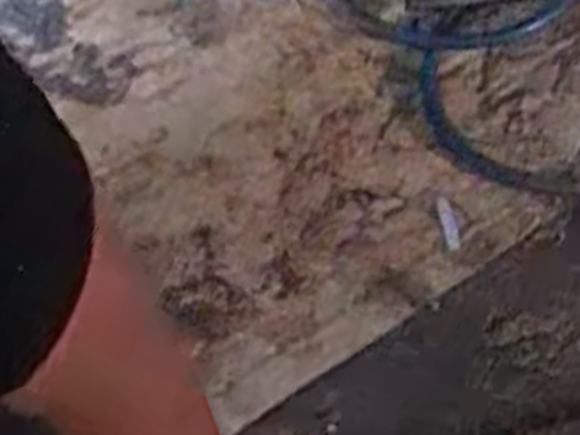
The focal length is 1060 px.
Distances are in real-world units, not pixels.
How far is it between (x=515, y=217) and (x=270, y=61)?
219 mm

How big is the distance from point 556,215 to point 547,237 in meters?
0.02

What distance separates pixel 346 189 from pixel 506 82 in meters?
0.15

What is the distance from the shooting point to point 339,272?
0.69 m

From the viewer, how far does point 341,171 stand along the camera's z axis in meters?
0.72

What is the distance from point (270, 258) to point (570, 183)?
211mm

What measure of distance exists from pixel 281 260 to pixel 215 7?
0.22m

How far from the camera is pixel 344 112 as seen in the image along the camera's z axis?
29.62 inches

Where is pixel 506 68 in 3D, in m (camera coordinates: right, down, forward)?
(0.159, -0.110, 0.765)

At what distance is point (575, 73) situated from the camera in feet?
2.51

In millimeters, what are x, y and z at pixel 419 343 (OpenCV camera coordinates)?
(81, 78, 662)

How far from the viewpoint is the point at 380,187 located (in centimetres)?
71.3

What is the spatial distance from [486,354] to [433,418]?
53 mm

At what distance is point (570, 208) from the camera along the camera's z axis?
70.3cm

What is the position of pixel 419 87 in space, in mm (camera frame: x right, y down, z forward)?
(95, -95, 766)

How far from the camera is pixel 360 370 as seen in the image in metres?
0.65

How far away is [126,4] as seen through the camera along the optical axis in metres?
0.81

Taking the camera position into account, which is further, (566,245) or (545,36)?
(545,36)

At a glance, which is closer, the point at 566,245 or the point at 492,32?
the point at 566,245

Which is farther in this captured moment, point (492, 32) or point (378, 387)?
point (492, 32)

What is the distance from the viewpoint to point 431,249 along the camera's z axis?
692 millimetres
